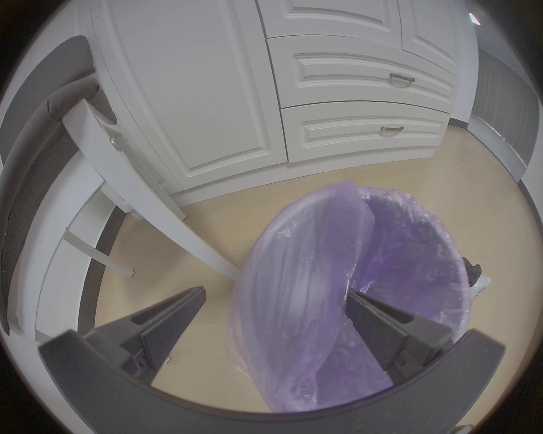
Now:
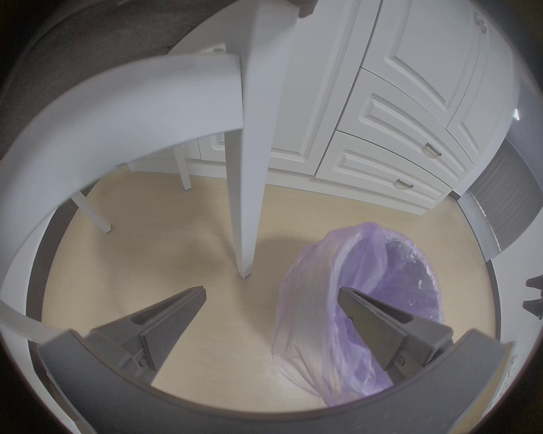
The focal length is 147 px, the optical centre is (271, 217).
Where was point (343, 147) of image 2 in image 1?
[299, 121]
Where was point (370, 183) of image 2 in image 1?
[352, 144]
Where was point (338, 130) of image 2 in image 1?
[283, 107]
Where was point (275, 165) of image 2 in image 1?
[246, 169]
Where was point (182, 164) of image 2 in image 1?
[168, 200]
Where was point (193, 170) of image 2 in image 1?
[182, 201]
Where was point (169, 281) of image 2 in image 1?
hidden
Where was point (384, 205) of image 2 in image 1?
[382, 160]
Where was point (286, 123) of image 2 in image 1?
[232, 127]
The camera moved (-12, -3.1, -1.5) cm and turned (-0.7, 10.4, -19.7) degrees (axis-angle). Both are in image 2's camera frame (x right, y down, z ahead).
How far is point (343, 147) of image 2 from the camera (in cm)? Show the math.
Same point in image 1: (299, 121)
Lens distortion: too large to triangulate
Depth by eye ≈ 39.9 cm
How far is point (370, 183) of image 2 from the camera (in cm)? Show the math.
Same point in image 1: (352, 144)
Lens distortion: too large to triangulate
Depth by eye ≈ 50.0 cm
